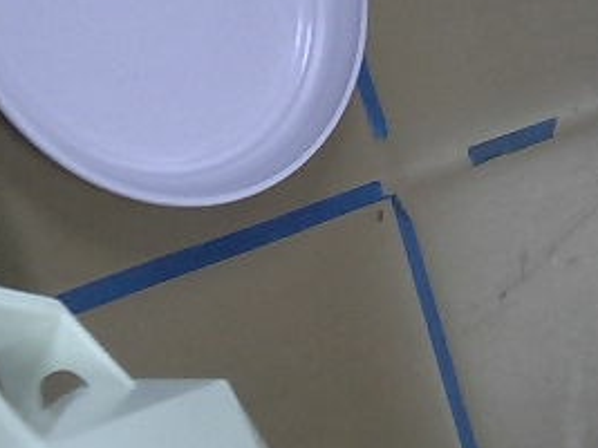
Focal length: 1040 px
Prompt: Pixel (258, 254) vs pixel (473, 164): is the first one nearer the camera?
A. Yes
B. No
Response: A. Yes

Prompt: What's the length of the vector from pixel (473, 164) to pixel (36, 95)?
A. 46.5 cm
B. 89.1 cm
C. 24.2 cm
D. 12.6 cm
Response: C. 24.2 cm

Prompt: What's the distance from my viewpoint to pixel (363, 303)?
A. 14.3 cm
B. 26.3 cm
C. 7.8 cm
D. 48.4 cm
Response: D. 48.4 cm

Prompt: Could you figure out which of pixel (36, 95) and pixel (395, 108) is farther away?
A. pixel (36, 95)
B. pixel (395, 108)
Response: B. pixel (395, 108)

Prompt: depth from camera for pixel (567, 312)
A. 57.1 cm
B. 128.4 cm
C. 38.1 cm
D. 85.7 cm
Response: A. 57.1 cm

Prompt: Report the point-to-point distance between pixel (258, 254) and pixel (363, 303).
A. 6.3 cm
B. 3.0 cm
C. 13.3 cm
Response: A. 6.3 cm

